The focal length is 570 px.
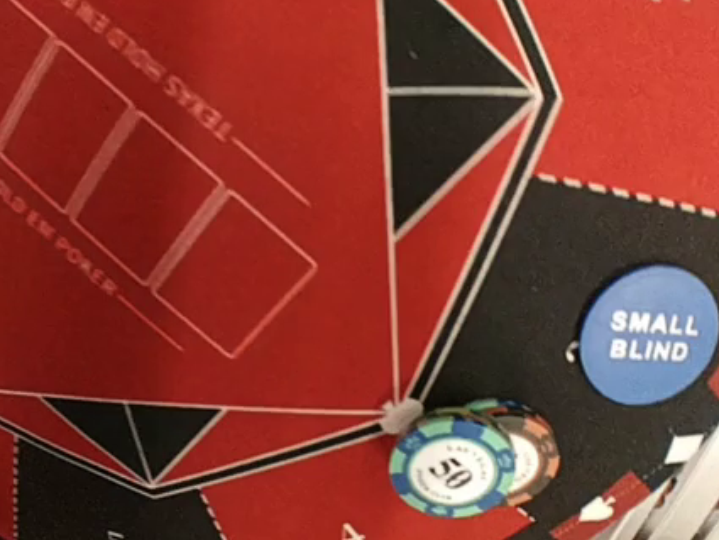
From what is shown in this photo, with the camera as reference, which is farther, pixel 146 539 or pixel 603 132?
pixel 146 539

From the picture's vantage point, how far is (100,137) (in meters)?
0.162

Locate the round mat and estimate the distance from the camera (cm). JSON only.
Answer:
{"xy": [234, 87], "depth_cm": 15.3}

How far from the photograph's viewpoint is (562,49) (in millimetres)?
140

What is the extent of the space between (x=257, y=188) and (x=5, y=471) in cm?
18.9

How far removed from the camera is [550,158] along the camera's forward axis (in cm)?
15.1

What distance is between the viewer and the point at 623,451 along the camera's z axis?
182mm

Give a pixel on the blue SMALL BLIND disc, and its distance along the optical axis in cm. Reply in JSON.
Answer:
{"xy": [648, 334], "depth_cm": 16.1}

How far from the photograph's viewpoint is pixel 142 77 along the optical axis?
154mm

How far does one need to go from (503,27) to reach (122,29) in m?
0.108

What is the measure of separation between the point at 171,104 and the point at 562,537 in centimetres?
21.0

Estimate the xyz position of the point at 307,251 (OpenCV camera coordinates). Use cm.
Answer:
(-1.6, -0.6, 16.8)

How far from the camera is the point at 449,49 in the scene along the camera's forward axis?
5.66 inches

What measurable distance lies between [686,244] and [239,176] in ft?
0.445

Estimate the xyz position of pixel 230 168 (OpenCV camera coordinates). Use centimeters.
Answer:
(-3.7, -3.0, 16.1)

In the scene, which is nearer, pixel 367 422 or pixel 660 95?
pixel 660 95

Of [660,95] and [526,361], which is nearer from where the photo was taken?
[660,95]

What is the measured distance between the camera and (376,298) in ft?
0.562

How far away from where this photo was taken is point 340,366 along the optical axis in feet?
0.593
